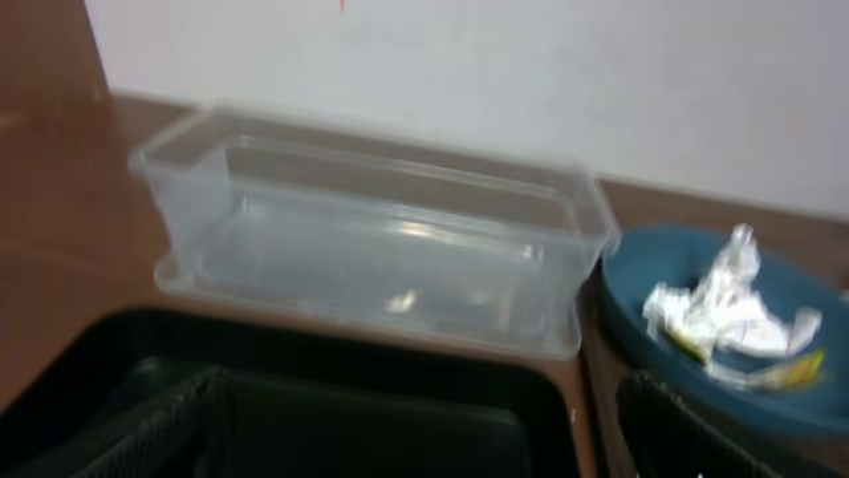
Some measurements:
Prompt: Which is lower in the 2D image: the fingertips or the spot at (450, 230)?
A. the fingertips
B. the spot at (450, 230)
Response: A.

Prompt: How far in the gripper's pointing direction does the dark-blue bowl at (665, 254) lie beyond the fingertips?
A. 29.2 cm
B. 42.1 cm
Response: A.

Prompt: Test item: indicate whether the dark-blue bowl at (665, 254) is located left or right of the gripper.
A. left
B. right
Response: B.

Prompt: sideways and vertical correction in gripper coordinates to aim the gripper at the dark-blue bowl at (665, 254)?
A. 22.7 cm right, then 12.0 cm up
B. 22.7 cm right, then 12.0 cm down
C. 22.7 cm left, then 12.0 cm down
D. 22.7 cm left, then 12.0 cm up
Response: B.

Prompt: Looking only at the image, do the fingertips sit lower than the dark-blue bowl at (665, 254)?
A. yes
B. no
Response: A.

